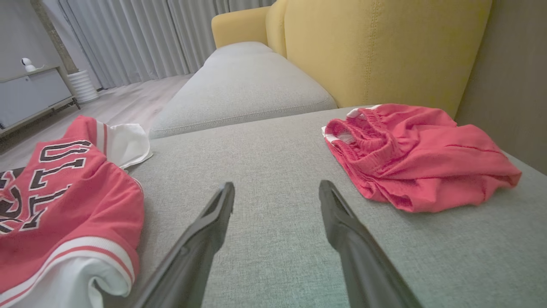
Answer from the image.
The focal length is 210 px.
Along the camera's viewing axis, pixel x=417, y=268 is 14.7 centimeters out.
The distance from the camera to pixel x=412, y=166 is 19.6 centimeters.
Looking through the camera, pixel x=398, y=244 is about 16.2 centimeters away.
Relative to the camera, pixel x=424, y=289 sits at a depth of 13.6 centimeters.
In the comparison between pixel x=55, y=69 and pixel x=497, y=50, the closer to the camera is pixel x=497, y=50.
Pixel x=505, y=267 and pixel x=55, y=69 are 342.4 centimeters apart.
Pixel x=505, y=267 is at a depth of 13.9 centimeters.
